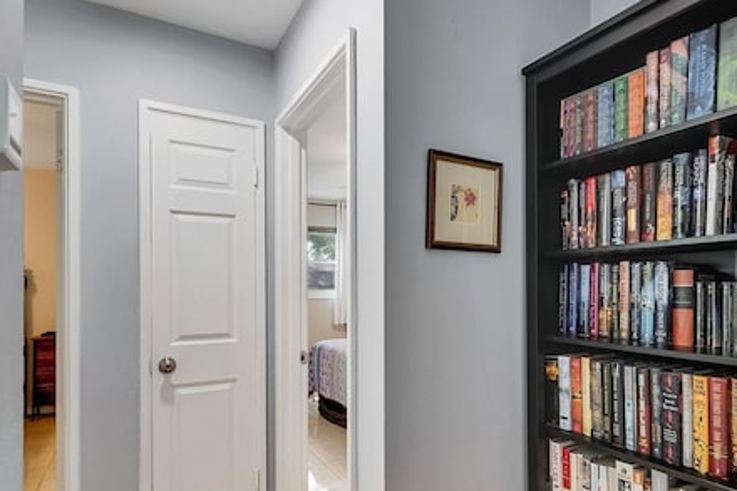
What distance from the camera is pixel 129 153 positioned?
204 cm

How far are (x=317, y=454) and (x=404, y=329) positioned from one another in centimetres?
243

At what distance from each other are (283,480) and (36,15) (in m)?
2.25

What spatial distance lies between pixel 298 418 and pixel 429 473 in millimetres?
968

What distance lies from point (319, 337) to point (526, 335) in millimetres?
4419

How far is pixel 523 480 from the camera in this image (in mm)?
1536

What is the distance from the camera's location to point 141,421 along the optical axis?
1977 mm

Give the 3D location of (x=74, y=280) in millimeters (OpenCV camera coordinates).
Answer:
(-1210, 150, 1895)

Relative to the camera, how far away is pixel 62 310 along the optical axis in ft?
6.27

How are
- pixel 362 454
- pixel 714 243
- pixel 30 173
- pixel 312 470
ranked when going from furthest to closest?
pixel 30 173
pixel 312 470
pixel 362 454
pixel 714 243

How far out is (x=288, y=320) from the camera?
86.6 inches

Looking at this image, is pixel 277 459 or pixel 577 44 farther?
pixel 277 459

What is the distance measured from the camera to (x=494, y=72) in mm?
1557

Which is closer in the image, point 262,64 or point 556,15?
point 556,15

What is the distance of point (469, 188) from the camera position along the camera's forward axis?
4.80 feet

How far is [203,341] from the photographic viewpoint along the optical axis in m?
2.11

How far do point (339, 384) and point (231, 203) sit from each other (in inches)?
86.6

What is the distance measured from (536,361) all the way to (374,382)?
1.91ft

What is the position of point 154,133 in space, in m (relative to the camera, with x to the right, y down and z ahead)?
(-0.95, -0.49, 2.08)

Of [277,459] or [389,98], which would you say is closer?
[389,98]

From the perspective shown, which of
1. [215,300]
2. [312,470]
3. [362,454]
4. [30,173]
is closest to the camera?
[362,454]

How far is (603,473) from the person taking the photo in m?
1.35

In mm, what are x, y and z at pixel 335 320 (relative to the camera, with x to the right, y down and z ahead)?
(-413, 967, 5779)
